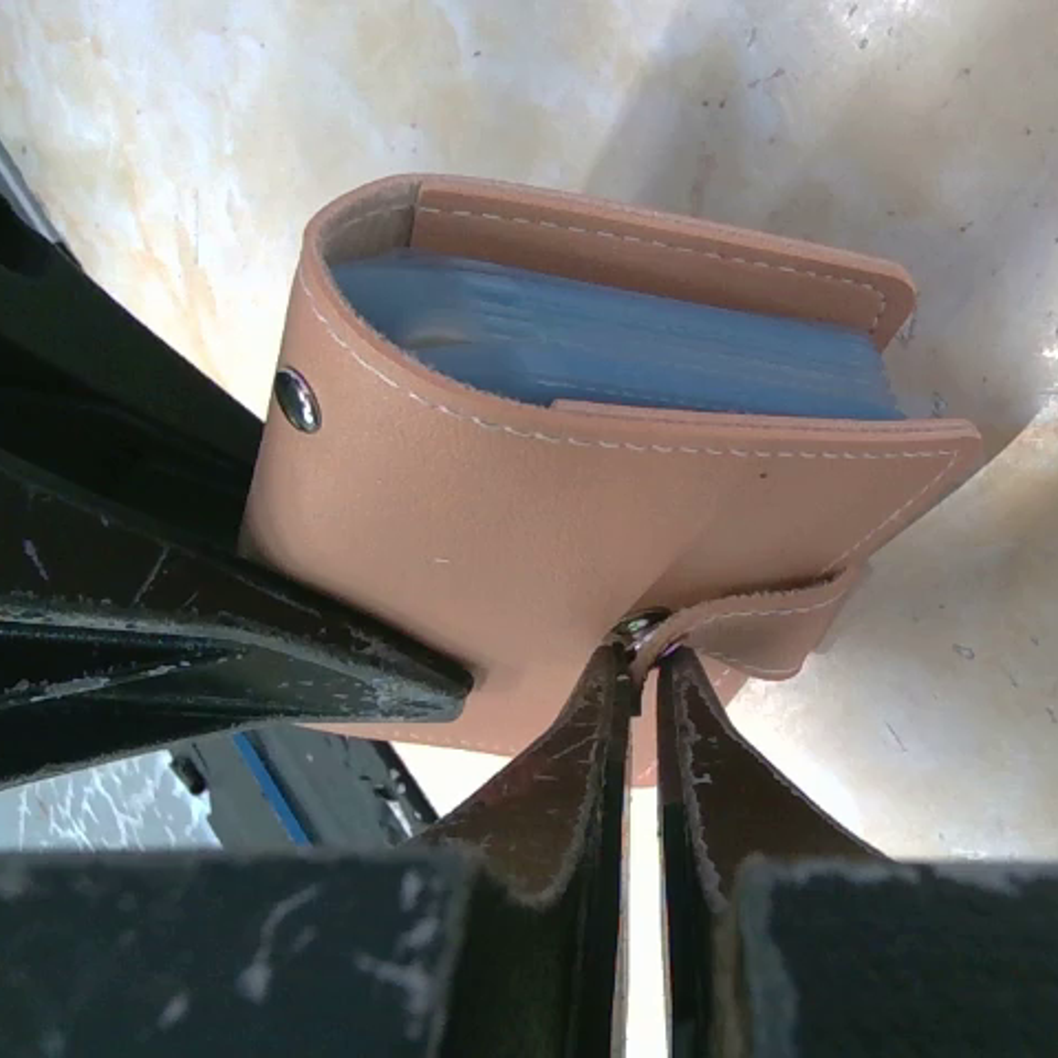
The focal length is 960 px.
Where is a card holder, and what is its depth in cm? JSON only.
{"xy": [501, 519], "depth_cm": 10.4}
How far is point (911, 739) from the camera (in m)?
0.15
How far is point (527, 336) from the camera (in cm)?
9.5
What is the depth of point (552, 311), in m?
0.10
